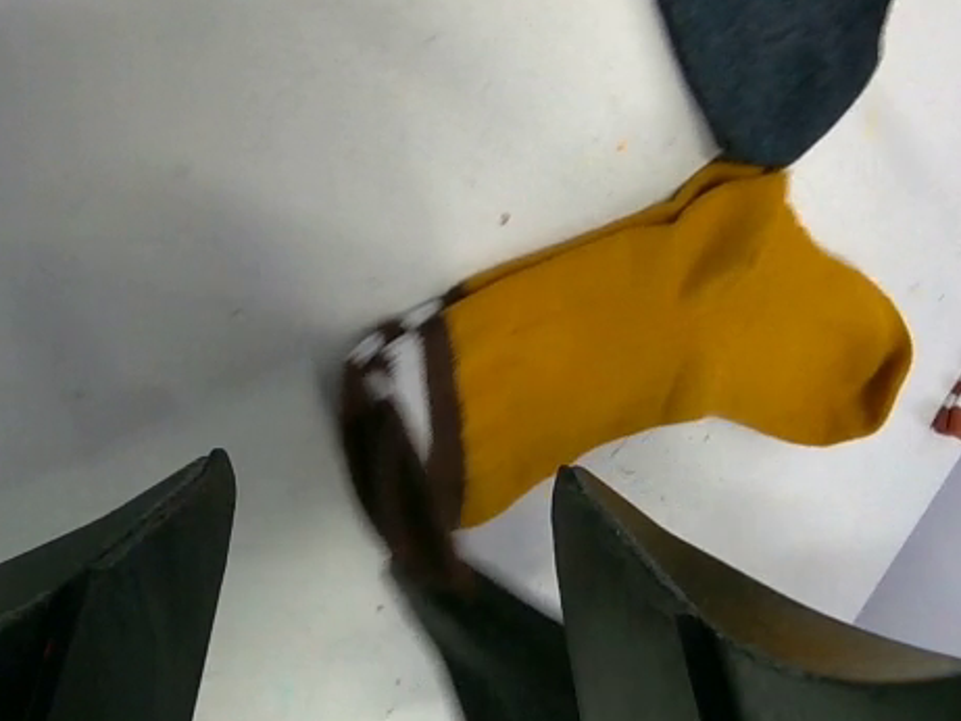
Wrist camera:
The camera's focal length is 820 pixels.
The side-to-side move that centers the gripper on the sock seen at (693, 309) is 10 cm to the right.
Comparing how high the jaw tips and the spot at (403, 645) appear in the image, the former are higher.
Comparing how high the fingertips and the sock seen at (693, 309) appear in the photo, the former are lower.
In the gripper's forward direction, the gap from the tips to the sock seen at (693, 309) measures 11 cm.
